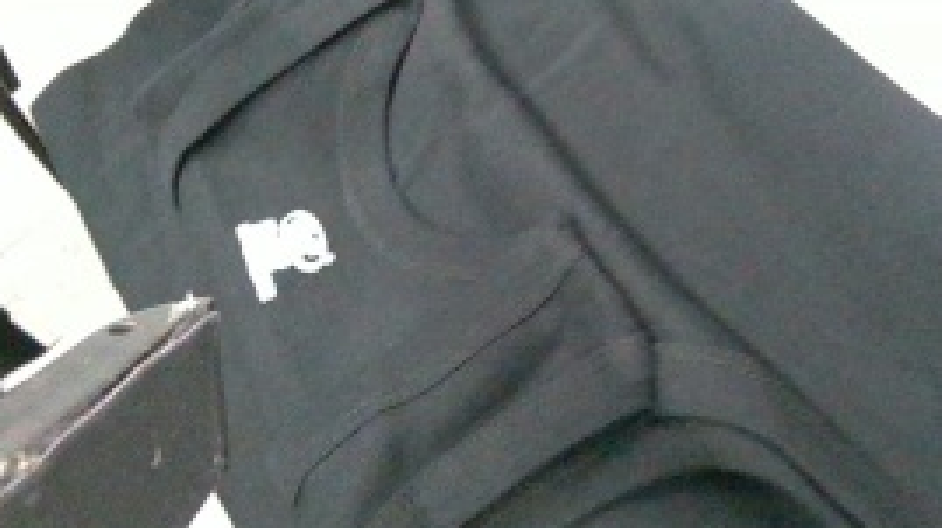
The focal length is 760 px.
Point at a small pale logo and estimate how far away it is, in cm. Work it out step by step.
Pixel: (285, 243)
Edge pixels: (245, 266), (324, 236)
Apparent size = sqrt((324 - 245)^2 + (266 - 236)^2) = 85 px
Physical size: about 2.5 cm
Distance = focal length * physical size / apparent size = 760 * 2.5 / 85 = 22.4 cm
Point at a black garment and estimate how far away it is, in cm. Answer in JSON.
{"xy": [597, 396], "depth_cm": 17.8}
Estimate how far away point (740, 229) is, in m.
0.201
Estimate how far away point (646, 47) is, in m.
0.233
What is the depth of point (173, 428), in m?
0.078
